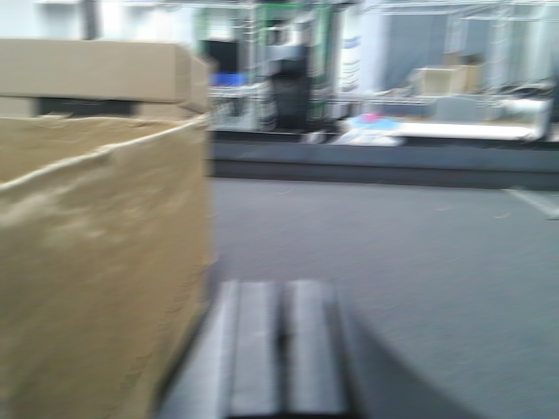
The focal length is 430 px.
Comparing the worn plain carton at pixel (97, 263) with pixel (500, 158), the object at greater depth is pixel (500, 158).
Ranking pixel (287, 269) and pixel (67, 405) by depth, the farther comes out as pixel (287, 269).
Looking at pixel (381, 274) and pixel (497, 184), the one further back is pixel (497, 184).
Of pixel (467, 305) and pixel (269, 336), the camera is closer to pixel (269, 336).
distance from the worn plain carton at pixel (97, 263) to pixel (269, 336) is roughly 138 mm
